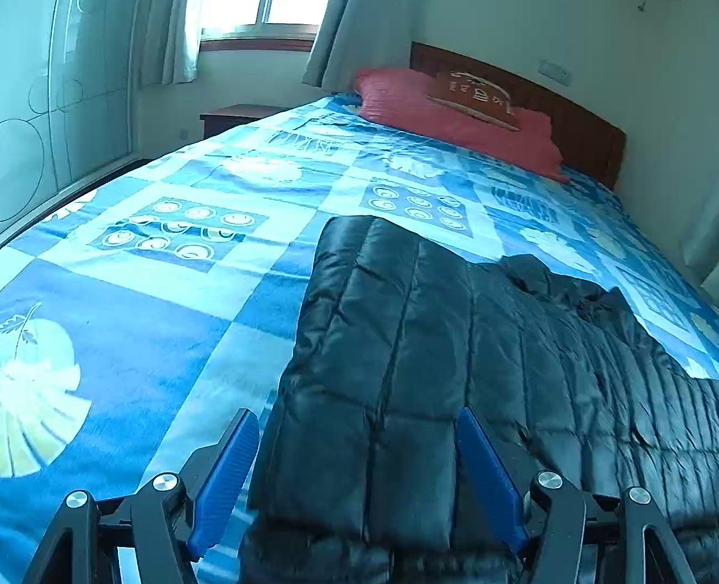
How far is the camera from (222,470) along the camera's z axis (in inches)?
3.07

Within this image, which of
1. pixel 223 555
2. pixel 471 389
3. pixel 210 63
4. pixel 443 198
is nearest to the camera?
pixel 223 555

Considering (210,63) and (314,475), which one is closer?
(314,475)

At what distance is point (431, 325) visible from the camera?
203 mm

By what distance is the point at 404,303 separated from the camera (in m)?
0.212

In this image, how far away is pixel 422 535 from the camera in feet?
0.368

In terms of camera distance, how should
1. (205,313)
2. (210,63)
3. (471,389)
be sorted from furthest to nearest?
1. (210,63)
2. (205,313)
3. (471,389)

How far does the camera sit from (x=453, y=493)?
0.421 feet

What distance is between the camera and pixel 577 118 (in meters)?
1.219

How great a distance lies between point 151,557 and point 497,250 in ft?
1.549

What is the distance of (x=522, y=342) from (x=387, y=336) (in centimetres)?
10.4

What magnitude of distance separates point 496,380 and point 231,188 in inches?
15.71

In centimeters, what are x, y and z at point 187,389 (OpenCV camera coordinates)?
(-10.3, 5.6, 17.7)

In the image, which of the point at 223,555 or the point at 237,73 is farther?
the point at 237,73

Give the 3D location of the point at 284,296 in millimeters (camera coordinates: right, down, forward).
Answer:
(-59, 3, 262)

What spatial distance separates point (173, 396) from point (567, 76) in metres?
1.863

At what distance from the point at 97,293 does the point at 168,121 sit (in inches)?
78.77

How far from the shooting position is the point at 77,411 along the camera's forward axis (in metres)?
0.141

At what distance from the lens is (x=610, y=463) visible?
0.157 metres

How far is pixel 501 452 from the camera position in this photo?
84mm

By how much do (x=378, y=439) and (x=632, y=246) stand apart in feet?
3.227

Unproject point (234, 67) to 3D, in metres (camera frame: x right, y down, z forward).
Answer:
(-0.661, -1.229, 1.442)

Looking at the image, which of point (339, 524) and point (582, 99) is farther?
point (582, 99)
